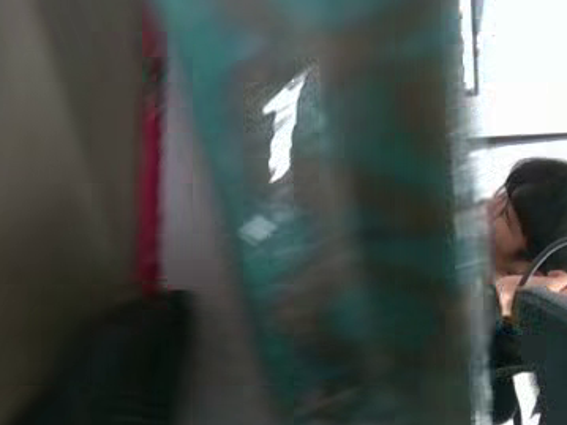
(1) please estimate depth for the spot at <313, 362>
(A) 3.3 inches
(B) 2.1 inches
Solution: A
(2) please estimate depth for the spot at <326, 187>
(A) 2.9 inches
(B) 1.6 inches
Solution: A
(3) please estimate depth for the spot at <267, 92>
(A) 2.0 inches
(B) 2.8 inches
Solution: B
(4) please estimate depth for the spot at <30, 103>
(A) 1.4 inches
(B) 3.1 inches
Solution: B
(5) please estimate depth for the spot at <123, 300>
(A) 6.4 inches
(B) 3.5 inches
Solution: B
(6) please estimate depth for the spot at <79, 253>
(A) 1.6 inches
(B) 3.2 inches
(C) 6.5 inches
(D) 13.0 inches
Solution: B
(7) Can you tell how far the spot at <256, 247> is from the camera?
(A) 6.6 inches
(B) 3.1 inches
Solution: B
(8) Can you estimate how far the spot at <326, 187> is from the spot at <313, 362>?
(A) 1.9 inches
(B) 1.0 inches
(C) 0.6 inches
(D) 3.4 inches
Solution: B
